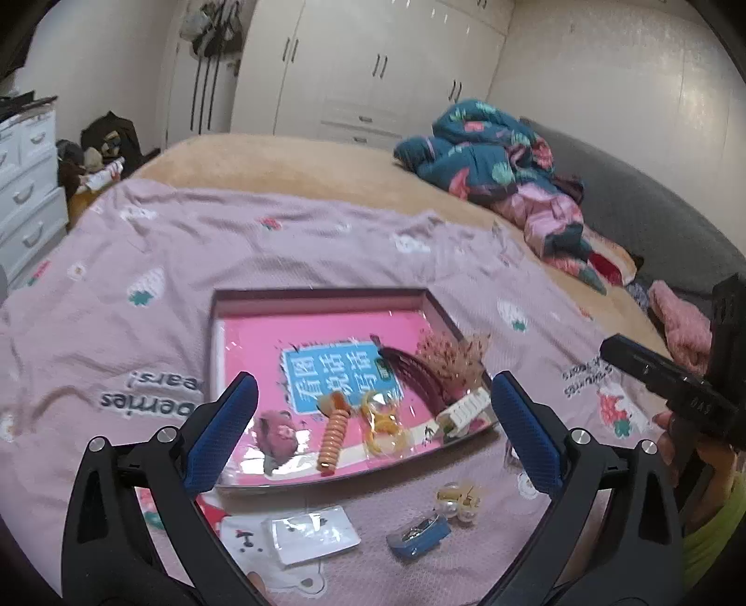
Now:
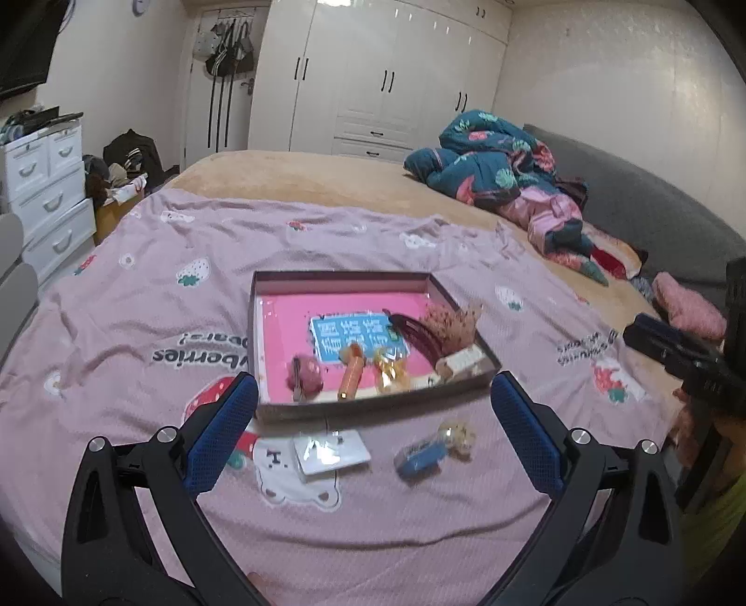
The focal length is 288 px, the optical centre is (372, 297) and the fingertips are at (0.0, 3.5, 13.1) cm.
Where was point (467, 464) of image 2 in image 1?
[470, 532]
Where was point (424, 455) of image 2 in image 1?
[424, 538]
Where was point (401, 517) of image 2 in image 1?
[395, 597]
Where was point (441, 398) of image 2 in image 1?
[441, 454]
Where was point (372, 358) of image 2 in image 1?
[359, 406]
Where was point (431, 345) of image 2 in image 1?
[430, 386]
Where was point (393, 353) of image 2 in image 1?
[384, 399]
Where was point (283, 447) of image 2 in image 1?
[255, 527]
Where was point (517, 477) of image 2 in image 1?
[522, 538]
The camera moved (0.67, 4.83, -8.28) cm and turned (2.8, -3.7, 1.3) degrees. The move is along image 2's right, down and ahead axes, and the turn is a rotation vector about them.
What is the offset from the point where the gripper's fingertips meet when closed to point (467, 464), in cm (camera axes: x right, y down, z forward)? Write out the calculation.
In image 1: (470, 532)
Lens distortion: too large to triangulate
Depth by eye ≈ 25.5 cm
Right of the camera ≈ 10.1 cm
Down from the camera ≈ 17.7 cm
Offset = (right, down, depth) - fingertips = (10.1, 17.7, 25.5) - (0.0, 3.5, 13.1) = (10.1, 14.2, 12.4) cm
If I closed now, would that point be between the fingertips? no
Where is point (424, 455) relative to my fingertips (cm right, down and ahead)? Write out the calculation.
In image 1: (424, 538)
Lens distortion: too large to triangulate
Depth by eye ≈ 23.2 cm
Right of the camera ≈ 4.7 cm
Down from the camera ≈ 14.4 cm
Offset = (right, down, depth) - fingertips = (4.7, 14.4, 23.2) - (0.0, 3.5, 13.1) = (4.7, 10.9, 10.1) cm
If I closed now, would that point be between the fingertips? no
